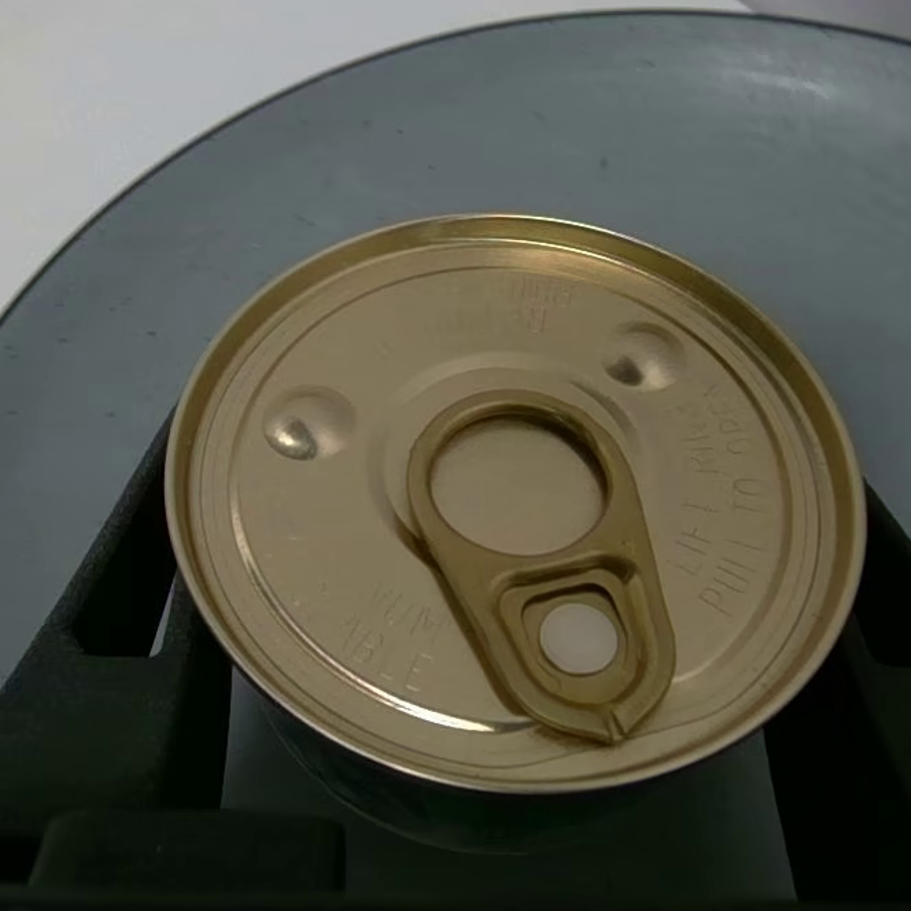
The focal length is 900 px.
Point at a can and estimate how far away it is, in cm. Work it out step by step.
Position in the image: (515, 493)
Opposite edges: (217, 637), (812, 371)
Span in the image = √((812 - 217)² + (637 - 371)²) = 652 px
Physical span ≈ 7.1 cm
Distance = focal length × physical span / span in the image = 900 × 7.1 / 652 = 9.8 cm
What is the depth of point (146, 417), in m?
0.17
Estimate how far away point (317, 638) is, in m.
0.09
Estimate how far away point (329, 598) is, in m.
0.09
